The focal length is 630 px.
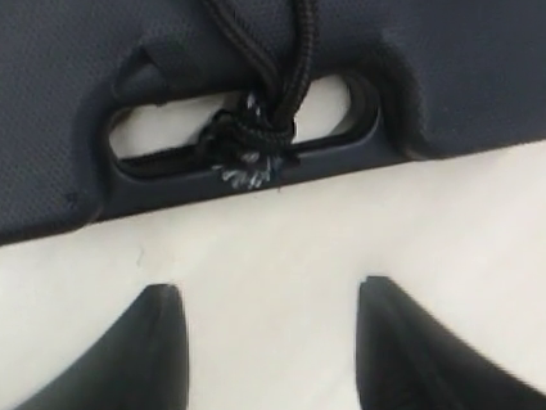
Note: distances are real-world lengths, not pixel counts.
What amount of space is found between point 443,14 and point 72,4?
0.394 feet

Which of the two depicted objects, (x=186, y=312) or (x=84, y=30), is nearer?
(x=84, y=30)

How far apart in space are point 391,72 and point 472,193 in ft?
0.302

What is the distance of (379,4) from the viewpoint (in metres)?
0.207

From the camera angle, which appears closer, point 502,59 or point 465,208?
point 502,59

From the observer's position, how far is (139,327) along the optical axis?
0.096 m

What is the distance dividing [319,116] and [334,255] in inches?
2.42

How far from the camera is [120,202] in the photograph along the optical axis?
0.710 ft

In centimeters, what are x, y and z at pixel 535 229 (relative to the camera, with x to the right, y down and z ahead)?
(11.9, 1.1, 29.2)

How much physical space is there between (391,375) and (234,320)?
187mm

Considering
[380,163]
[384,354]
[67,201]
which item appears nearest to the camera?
[384,354]

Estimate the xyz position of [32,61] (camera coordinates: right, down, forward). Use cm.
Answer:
(-7.3, -4.4, 19.1)

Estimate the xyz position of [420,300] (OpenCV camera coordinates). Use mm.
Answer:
(67, 43, 291)

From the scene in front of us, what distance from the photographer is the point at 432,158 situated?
0.225 m

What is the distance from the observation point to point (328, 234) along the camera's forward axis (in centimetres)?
27.7

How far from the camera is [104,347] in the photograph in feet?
0.297

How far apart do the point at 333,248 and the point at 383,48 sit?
9.9 cm

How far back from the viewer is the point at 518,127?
22.2cm

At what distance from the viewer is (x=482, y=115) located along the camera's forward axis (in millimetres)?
221

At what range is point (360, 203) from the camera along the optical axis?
27.7 centimetres

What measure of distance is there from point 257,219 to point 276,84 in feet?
0.268

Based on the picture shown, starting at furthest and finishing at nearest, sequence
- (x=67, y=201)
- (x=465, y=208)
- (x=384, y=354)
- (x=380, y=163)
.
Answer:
(x=465, y=208)
(x=380, y=163)
(x=67, y=201)
(x=384, y=354)

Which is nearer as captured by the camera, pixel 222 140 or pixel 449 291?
pixel 222 140
